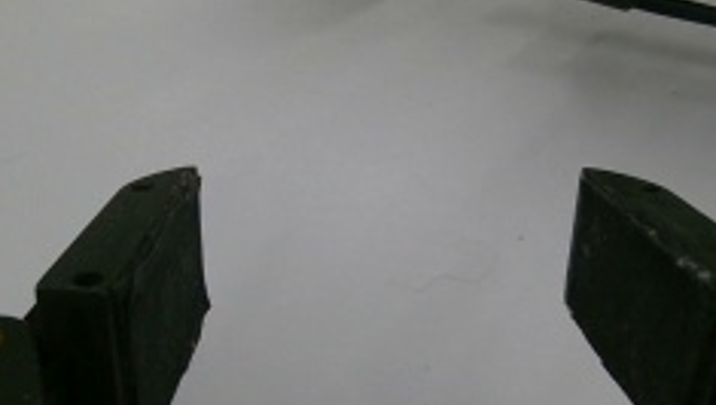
camera depth of the spot at pixel (549, 342):
188 millimeters
depth reading for the spot at pixel (434, 382):
176 millimeters
depth at the spot at pixel (354, 336):
183 millimeters
straight-line distance the spot at pixel (434, 382) to the spot at pixel (80, 31):
199 millimeters
closer to viewer the spot at pixel (306, 150) vs the spot at pixel (495, 65):
the spot at pixel (306, 150)
the spot at pixel (80, 31) z distance from camera:
267 millimeters
